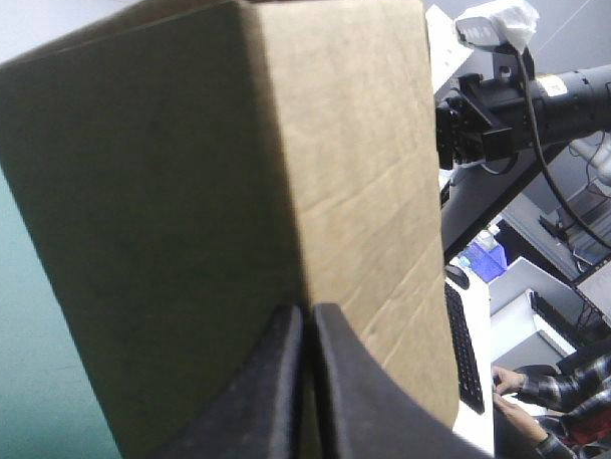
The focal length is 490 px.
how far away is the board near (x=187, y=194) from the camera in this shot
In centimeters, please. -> 12
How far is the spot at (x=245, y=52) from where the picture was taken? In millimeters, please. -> 99
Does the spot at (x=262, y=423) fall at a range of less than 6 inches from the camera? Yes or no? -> Yes.
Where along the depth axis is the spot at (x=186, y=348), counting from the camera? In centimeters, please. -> 15
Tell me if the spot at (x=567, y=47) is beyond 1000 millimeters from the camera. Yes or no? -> Yes.
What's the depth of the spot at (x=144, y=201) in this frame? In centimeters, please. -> 13
